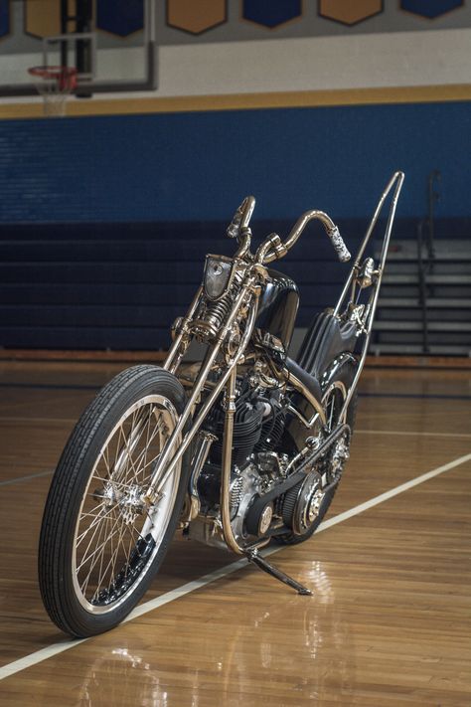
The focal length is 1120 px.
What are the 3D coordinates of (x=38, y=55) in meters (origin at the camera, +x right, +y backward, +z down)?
(-2.34, -13.23, -3.54)

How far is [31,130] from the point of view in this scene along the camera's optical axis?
46.3 feet

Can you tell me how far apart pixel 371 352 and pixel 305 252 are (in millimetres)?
1417

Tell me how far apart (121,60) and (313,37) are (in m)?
2.32

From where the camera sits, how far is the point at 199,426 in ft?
9.20

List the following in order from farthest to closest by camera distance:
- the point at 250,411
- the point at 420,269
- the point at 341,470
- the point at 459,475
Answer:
1. the point at 420,269
2. the point at 459,475
3. the point at 341,470
4. the point at 250,411

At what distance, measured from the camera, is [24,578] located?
3102mm

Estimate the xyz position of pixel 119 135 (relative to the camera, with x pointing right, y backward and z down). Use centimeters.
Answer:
(-145, -1398, -273)

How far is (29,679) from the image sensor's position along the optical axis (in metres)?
2.26

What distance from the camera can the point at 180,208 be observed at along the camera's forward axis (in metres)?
14.0

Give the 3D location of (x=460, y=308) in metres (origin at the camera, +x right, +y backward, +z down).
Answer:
(2.56, -12.68, -0.51)

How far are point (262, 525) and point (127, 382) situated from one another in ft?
2.33

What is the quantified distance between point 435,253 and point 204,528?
10228 mm

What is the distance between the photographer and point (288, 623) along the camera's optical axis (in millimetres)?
2693

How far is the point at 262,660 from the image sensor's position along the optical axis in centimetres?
242

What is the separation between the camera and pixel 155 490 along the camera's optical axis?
260cm

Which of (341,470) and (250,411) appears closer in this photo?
(250,411)

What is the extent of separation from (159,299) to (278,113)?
2.70m

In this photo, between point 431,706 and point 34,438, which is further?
point 34,438

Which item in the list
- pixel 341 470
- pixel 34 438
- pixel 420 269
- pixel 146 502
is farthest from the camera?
pixel 420 269

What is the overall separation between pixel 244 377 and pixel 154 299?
10.2 meters

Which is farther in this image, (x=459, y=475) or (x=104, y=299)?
(x=104, y=299)

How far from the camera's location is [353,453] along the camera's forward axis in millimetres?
5637
